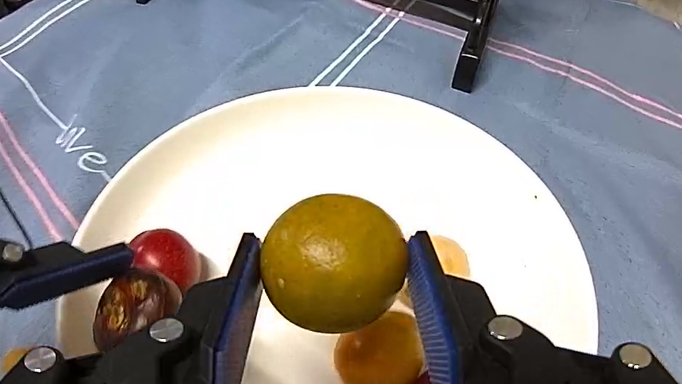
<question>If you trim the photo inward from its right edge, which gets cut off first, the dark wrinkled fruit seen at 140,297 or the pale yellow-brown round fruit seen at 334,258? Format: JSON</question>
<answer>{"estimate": "the pale yellow-brown round fruit"}</answer>
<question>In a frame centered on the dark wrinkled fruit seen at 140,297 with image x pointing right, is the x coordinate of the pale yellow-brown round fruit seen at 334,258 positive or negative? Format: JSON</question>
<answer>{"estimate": "positive"}</answer>
